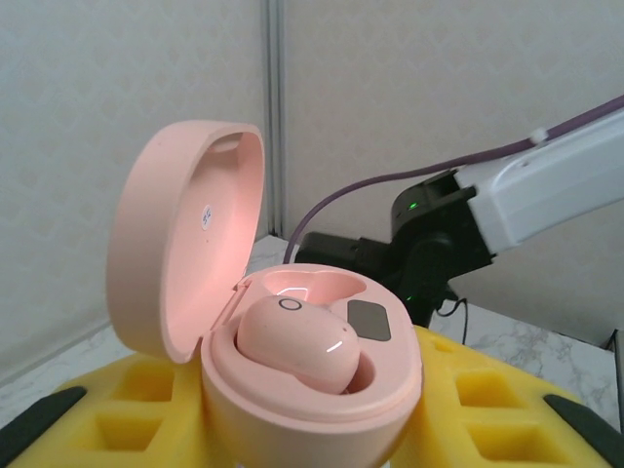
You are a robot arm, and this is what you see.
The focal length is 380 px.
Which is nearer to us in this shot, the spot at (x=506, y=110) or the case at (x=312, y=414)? the case at (x=312, y=414)
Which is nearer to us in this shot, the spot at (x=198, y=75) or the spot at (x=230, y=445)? the spot at (x=230, y=445)
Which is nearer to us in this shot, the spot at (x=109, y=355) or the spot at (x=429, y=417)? the spot at (x=429, y=417)
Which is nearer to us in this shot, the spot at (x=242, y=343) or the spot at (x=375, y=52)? the spot at (x=242, y=343)
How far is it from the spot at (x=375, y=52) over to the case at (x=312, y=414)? about 29.8 inches
